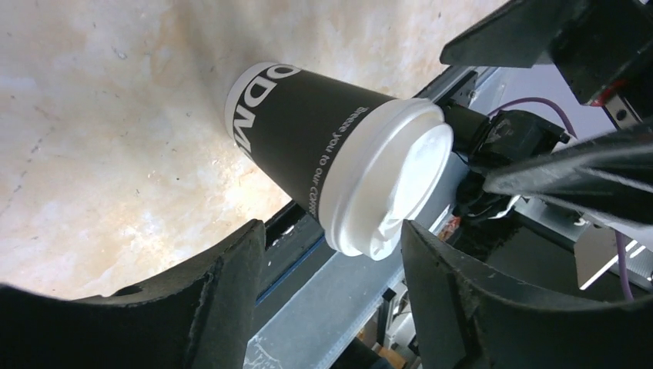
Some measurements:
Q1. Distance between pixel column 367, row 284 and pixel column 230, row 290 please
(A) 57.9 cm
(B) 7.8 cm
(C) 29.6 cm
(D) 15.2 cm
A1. A

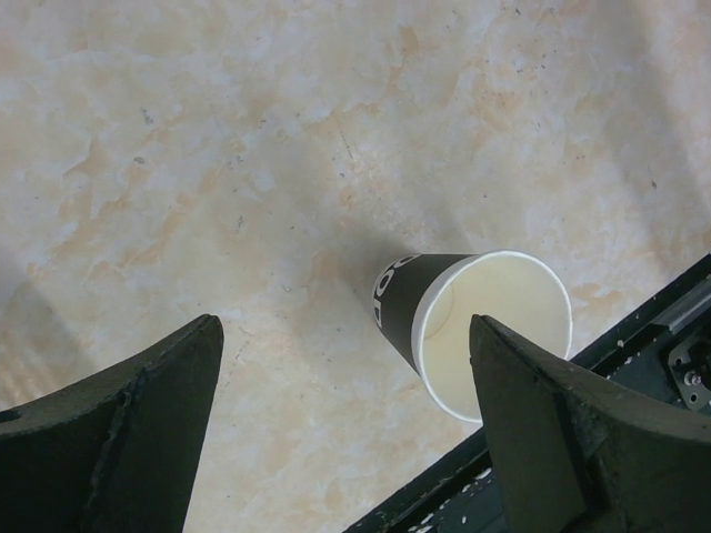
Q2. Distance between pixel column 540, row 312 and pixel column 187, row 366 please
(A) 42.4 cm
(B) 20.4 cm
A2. B

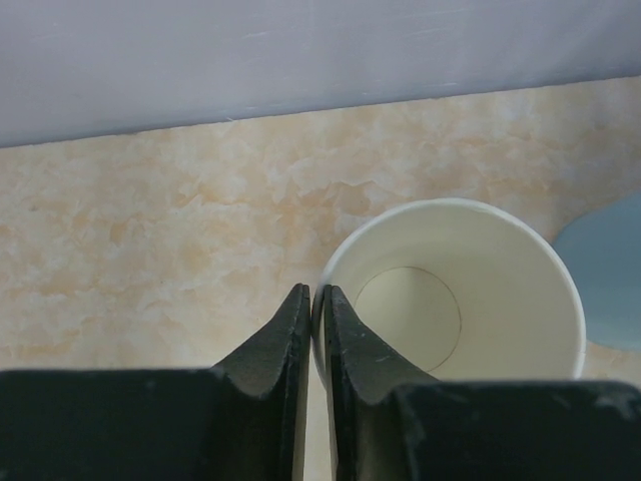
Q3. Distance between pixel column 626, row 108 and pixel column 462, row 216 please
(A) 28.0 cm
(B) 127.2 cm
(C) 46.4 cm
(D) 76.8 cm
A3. A

